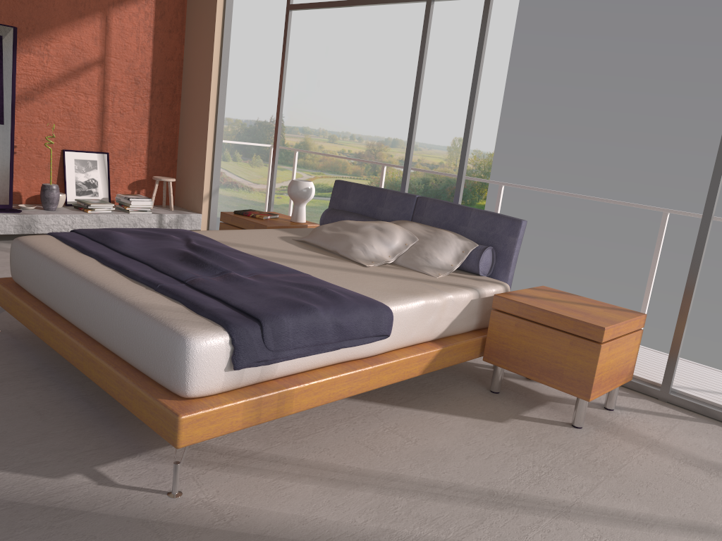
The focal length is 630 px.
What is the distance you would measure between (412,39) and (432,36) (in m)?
0.77

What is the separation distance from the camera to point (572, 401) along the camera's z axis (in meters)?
3.55

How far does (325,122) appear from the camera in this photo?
23.2m

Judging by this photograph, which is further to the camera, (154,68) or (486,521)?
(154,68)

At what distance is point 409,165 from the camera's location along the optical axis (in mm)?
4937

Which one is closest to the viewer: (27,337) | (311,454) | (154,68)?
(311,454)

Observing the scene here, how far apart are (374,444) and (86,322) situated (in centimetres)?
136

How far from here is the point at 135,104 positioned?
21.7ft

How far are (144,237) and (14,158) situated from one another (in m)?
3.17

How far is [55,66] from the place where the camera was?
596 cm

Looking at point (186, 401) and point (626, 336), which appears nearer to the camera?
point (186, 401)

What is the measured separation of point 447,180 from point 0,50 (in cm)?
2010

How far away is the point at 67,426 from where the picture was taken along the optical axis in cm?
258

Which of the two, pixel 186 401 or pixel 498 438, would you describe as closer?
pixel 186 401

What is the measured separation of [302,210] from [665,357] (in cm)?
291

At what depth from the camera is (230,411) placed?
2.29m

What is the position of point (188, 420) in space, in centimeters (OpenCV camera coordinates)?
(-60, 52, 217)

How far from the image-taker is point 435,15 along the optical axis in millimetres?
22838

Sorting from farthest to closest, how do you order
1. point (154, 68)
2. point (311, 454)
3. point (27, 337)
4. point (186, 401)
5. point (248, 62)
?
point (248, 62) > point (154, 68) > point (27, 337) > point (311, 454) > point (186, 401)

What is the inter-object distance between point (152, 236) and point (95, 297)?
1.06m

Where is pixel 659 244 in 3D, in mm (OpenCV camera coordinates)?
(2106, -186, 4410)

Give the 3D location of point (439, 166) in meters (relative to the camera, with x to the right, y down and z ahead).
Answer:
(3.03, -4.01, 24.09)

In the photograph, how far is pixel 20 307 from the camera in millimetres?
3139
